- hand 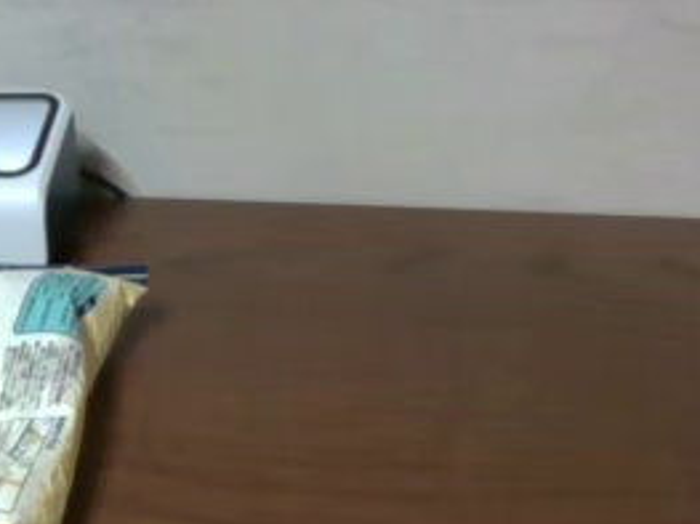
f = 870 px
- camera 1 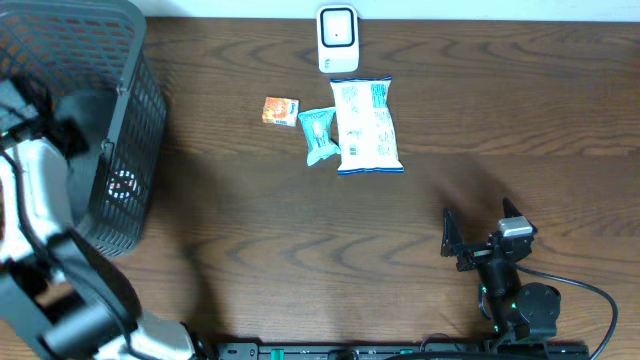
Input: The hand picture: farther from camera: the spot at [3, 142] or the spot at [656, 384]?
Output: I think the spot at [3, 142].
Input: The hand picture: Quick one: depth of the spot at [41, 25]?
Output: About 563 mm from the camera.
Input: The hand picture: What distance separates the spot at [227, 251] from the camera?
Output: That's 543 mm.
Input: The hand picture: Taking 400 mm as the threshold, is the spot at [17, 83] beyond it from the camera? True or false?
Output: True
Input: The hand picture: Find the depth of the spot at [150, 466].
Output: The depth is 357 mm.
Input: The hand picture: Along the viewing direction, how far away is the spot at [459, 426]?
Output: It's 392 mm away.
